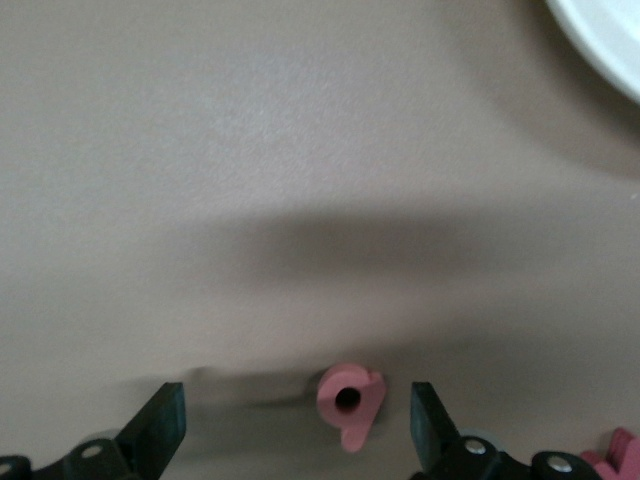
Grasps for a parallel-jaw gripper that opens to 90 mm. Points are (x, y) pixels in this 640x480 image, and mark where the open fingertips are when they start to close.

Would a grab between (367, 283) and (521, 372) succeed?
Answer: No

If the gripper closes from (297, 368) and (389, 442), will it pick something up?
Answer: Yes

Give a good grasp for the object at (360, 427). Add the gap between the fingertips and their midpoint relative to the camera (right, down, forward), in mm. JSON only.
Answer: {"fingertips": [[289, 383], [398, 420]], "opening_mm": 48, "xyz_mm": [9, 65, 160]}

